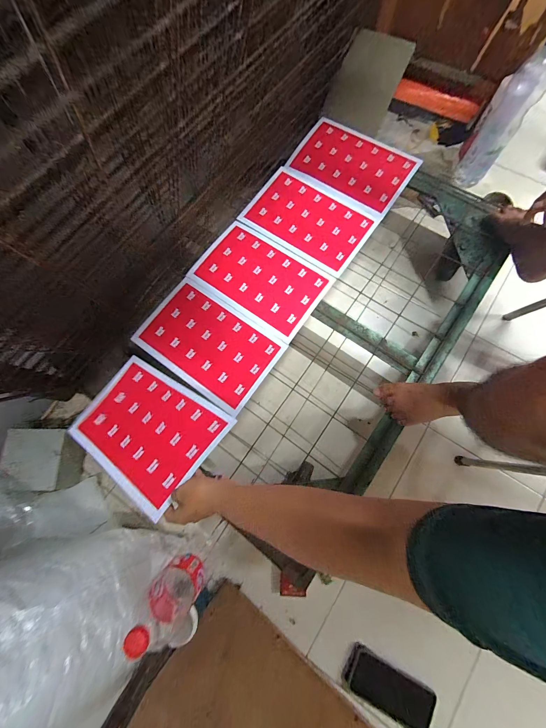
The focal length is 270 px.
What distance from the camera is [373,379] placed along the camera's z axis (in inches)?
29.62

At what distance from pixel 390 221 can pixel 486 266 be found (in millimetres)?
337

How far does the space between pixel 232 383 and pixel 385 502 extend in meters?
0.43

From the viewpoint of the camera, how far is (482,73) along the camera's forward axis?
801 mm

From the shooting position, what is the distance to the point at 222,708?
23.90 inches

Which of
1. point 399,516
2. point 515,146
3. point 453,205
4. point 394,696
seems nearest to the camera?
point 399,516

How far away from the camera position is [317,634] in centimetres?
61.3

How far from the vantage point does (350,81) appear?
3.099 ft

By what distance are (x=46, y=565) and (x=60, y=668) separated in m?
0.16

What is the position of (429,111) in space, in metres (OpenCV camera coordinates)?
(0.545, -0.881, 0.954)

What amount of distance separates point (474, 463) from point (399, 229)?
711 mm

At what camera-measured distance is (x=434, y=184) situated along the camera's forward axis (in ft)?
2.49

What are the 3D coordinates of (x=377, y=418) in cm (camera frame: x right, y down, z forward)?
(27.5, 14.3, 72.1)

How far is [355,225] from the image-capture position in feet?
2.42

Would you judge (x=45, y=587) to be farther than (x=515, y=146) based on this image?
No

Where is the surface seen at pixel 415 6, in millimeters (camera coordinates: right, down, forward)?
(414, -1036, 793)

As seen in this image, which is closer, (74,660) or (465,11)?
(74,660)

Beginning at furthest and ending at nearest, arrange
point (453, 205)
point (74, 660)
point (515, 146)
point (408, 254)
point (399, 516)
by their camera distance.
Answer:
point (515, 146) > point (408, 254) > point (453, 205) > point (74, 660) > point (399, 516)

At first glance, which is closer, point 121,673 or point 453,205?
point 121,673

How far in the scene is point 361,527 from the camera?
0.26m

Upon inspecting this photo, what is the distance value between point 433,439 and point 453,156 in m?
0.96

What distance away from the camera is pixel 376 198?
2.467ft

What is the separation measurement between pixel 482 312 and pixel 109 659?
3.833 ft
